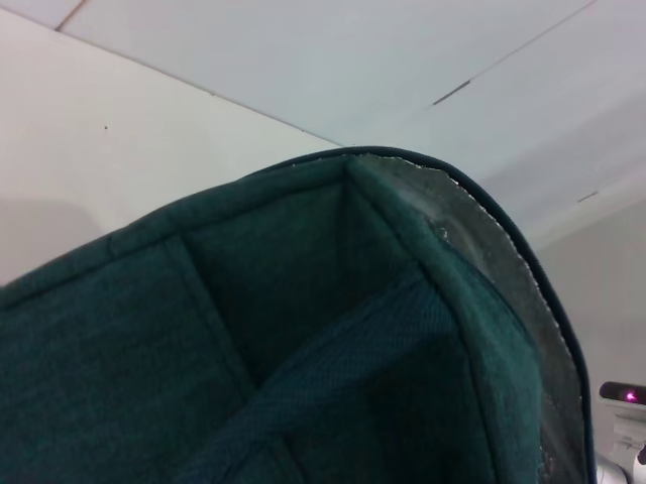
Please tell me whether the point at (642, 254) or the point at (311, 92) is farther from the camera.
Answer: point at (642, 254)
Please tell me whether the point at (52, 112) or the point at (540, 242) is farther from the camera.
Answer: point at (540, 242)
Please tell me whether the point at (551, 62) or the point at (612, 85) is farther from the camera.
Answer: point at (612, 85)
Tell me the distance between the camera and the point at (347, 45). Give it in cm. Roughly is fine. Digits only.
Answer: 50
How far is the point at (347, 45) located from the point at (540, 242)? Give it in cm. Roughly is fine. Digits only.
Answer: 104
